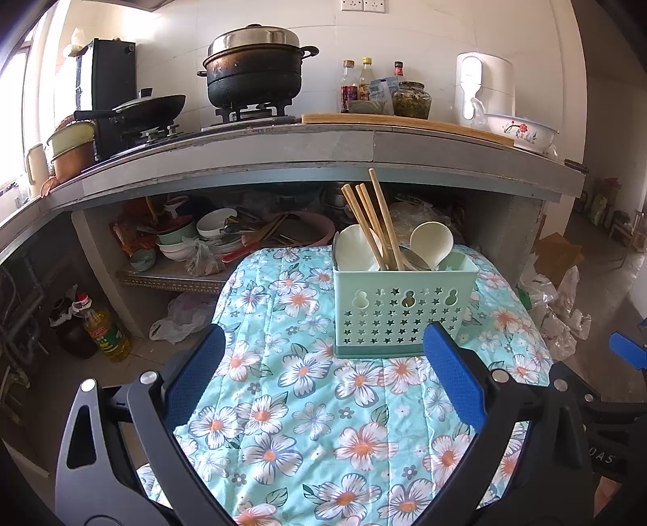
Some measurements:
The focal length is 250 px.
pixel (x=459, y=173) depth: 41 centimeters
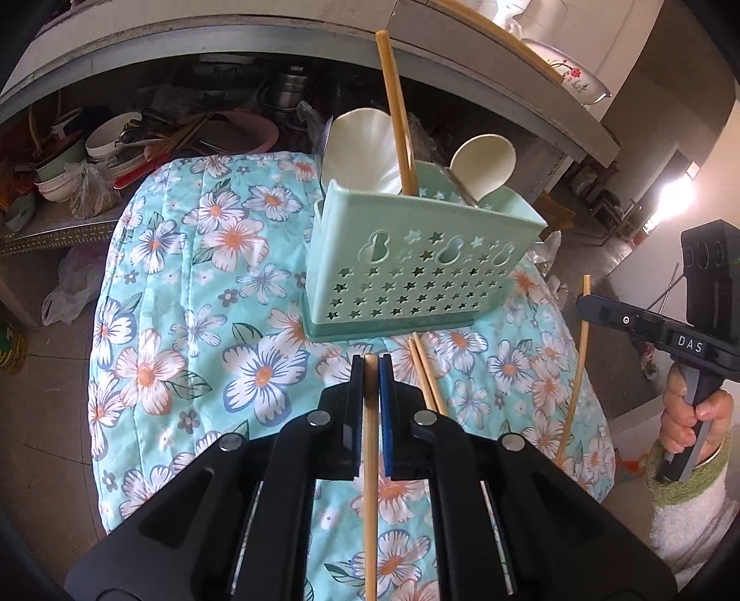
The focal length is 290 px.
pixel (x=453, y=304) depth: 27 centimeters
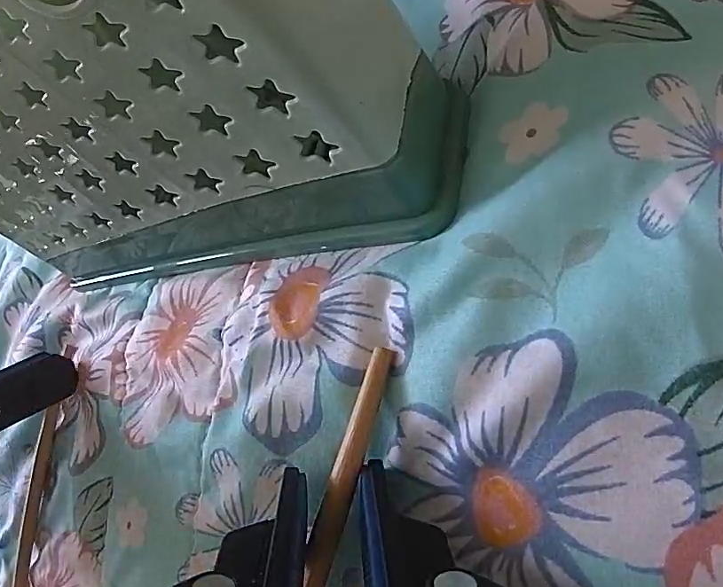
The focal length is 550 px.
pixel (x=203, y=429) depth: 15 centimeters
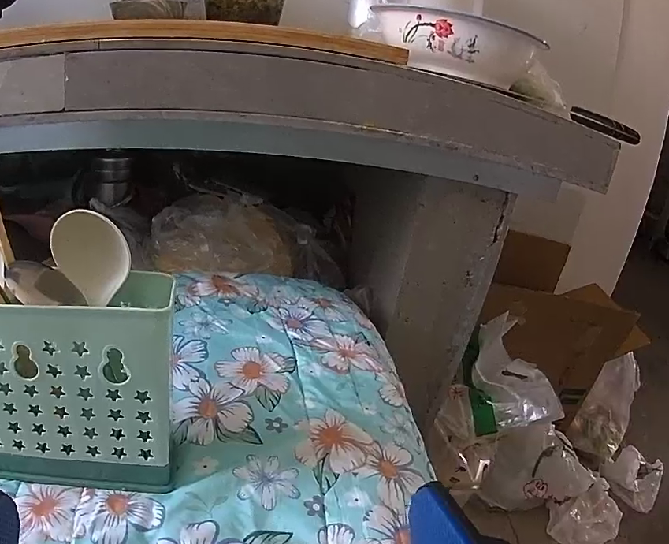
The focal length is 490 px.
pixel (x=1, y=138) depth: 40 centimeters
